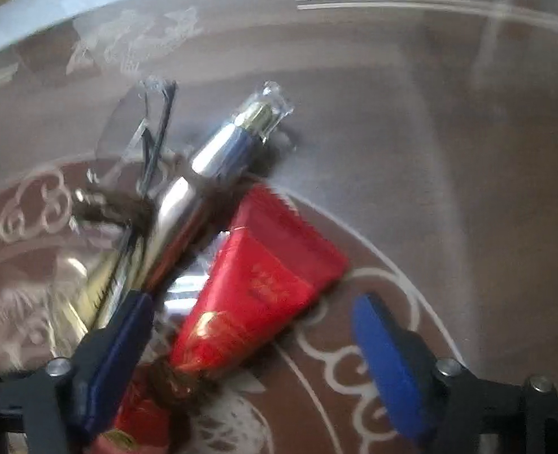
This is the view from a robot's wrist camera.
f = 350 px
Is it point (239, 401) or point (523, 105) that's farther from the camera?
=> point (523, 105)
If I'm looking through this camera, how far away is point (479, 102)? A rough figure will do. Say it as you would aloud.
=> sixteen centimetres
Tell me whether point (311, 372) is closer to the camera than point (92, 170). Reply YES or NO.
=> YES
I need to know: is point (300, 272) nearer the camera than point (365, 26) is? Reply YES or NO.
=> YES
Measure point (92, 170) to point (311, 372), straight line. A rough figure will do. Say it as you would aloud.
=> fourteen centimetres
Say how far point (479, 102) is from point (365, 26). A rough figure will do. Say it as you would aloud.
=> eight centimetres
